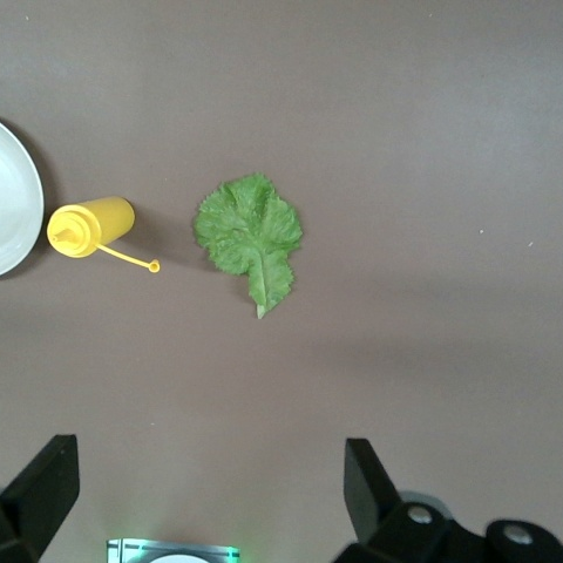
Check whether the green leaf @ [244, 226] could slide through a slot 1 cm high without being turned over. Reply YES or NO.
NO
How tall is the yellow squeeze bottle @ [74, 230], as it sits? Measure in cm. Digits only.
14.9
